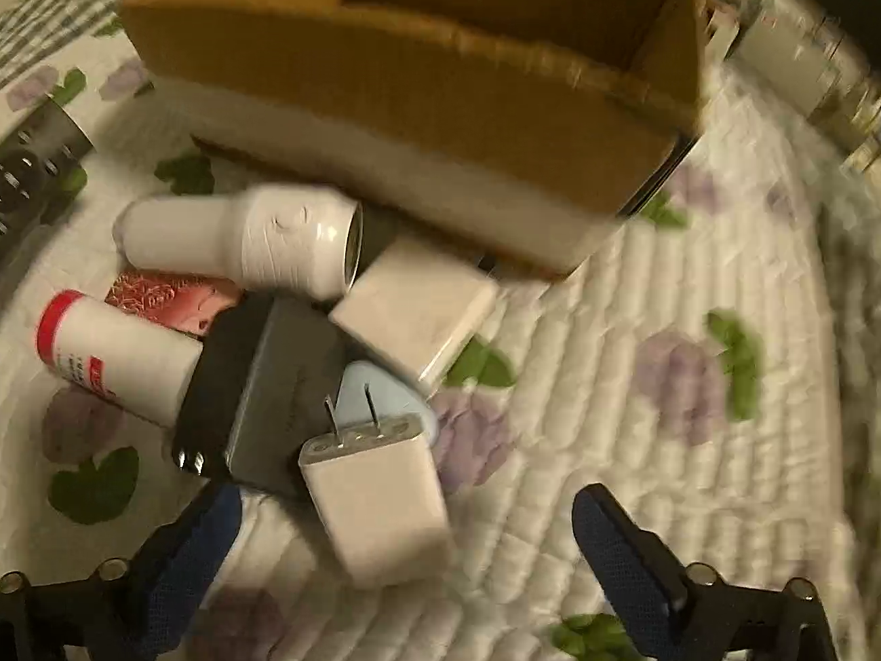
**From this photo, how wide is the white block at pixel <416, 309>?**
4.8 cm

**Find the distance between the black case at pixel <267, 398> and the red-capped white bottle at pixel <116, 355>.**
6.5 cm

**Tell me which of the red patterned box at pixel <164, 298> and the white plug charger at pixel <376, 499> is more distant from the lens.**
the red patterned box

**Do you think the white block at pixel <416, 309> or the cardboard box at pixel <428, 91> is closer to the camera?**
the cardboard box

